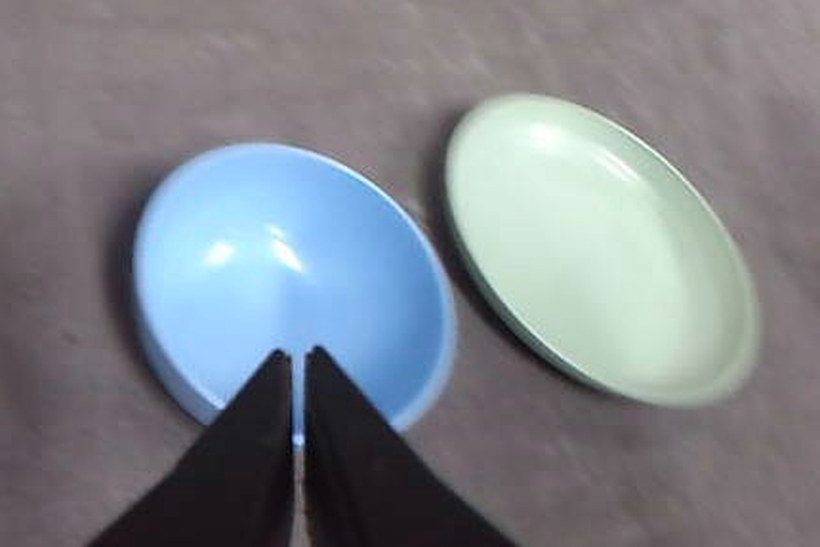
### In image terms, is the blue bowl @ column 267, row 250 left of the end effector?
yes

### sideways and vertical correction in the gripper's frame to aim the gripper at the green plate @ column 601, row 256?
You'd move 174 millimetres right and 155 millimetres down.

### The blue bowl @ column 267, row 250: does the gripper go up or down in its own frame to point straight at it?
Move down.

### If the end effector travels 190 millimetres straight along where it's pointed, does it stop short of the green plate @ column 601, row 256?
yes

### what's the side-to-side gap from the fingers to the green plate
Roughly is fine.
Close to 174 millimetres right.

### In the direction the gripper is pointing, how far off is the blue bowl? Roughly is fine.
Estimated 257 millimetres.

